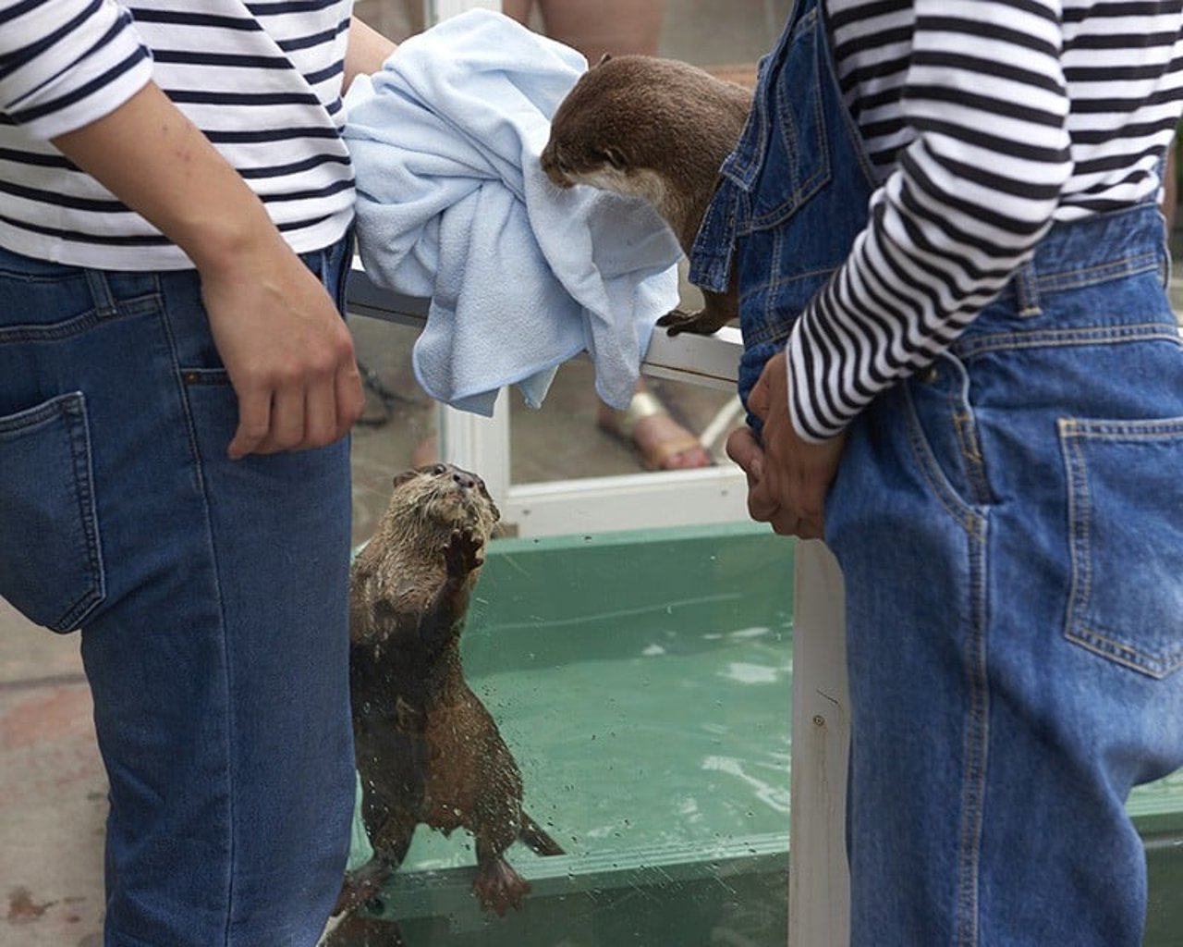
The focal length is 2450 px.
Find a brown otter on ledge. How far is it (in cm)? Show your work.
Pixel: (653, 148)
Endpoints: (608, 55), (729, 318)
Size in pixels = √((729 - 608)² + (318 - 55)²) = 289 px
True size ≈ 20.9 cm
Depth = focal length × true size / size in pixels = 2450 × 20.9 / 289 = 177.2 cm
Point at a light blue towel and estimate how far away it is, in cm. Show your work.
Pixel: (498, 219)
Endpoints: (413, 38), (612, 404)
Size in pixels = √((612 - 413)² + (404 - 38)²) = 417 px
True size ≈ 30.3 cm
Depth = focal length × true size / size in pixels = 2450 × 30.3 / 417 = 178.0 cm
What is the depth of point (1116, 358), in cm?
141.1
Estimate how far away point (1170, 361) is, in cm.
142.4
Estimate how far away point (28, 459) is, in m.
1.492
